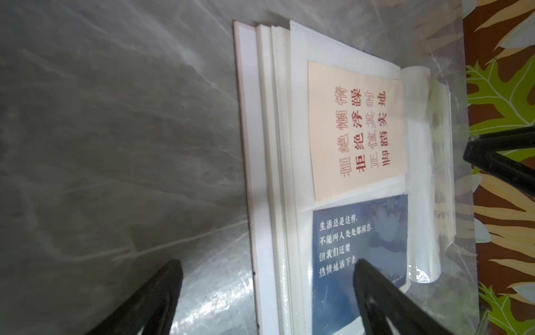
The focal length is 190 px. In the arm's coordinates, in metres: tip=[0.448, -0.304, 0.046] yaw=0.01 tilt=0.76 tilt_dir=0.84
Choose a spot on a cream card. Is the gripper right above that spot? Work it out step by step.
Cream card: pixel (355, 102)
Going straight down, the gripper lands at: (244, 254)
Gap right in the image ≈ 0.094 m
Gap up in the image ≈ 0.103 m
Image right, in the arm's axes = (cos(yaw), sin(yaw)) = (cos(0.01), sin(0.01)) = (1.000, 0.010)
Image up, in the arm's axes = (-sin(yaw), cos(yaw)) = (-0.010, 1.000)
Move = gap right × image right + gap up × image up = 0.094 × (1.000, 0.010) + 0.103 × (-0.010, 1.000) = (0.093, 0.104) m
Target = tip + move = (0.448, -0.304) + (0.093, 0.104) = (0.541, -0.200) m
Length of the move = √(0.093² + 0.104²) = 0.140 m
Lined up (within 0.02 m)? 0.140 ≥ 0.02, so no
